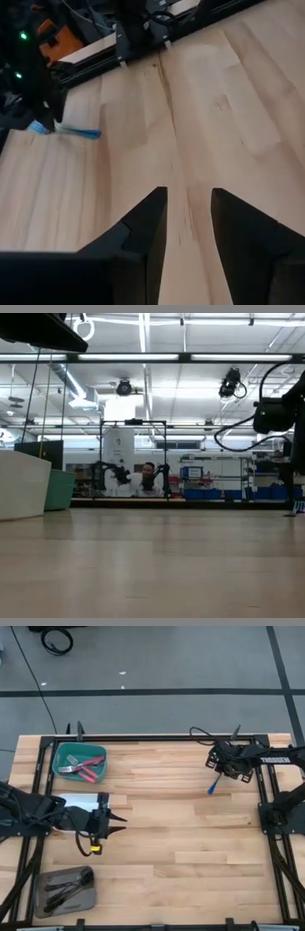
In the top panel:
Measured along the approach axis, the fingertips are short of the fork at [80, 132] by 40.3 centimeters.
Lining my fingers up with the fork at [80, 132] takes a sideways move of 18.0 centimeters to the left.
